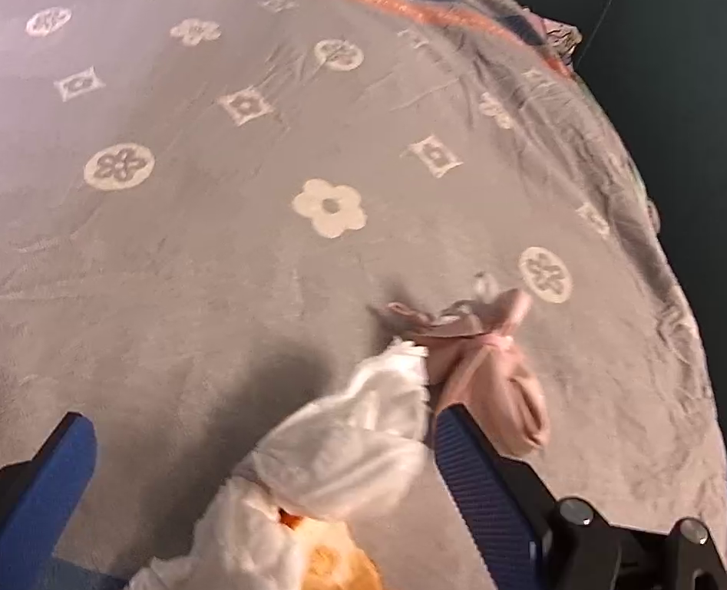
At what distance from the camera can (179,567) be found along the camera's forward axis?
0.429ft

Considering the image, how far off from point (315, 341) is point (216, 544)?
113 millimetres

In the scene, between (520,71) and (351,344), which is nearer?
(351,344)

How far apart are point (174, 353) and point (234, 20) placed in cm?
35.1

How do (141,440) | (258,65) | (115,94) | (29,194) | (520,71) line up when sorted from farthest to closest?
(520,71) > (258,65) > (115,94) > (29,194) > (141,440)

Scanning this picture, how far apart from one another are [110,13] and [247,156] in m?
0.251

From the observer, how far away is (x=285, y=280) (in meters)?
0.243

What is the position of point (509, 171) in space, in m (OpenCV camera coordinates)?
(0.127, -0.102, 0.379)

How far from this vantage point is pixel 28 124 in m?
0.249

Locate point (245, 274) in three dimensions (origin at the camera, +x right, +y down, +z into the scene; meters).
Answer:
(-0.060, -0.011, 0.237)

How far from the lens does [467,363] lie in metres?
0.203

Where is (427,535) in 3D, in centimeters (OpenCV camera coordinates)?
(3.2, 10.2, 18.4)

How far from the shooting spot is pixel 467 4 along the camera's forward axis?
585mm

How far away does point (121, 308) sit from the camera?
0.201m

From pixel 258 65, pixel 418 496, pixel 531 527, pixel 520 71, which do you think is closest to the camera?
pixel 531 527

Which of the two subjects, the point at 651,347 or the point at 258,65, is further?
the point at 258,65

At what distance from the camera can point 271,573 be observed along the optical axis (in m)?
0.130

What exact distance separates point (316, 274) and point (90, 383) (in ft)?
0.422

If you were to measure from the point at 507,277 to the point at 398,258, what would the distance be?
0.265 feet

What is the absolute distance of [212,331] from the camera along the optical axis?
8.31 inches

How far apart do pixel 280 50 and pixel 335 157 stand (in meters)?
0.142

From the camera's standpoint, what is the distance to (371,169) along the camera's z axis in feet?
1.056

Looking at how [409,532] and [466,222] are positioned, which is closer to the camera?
[409,532]
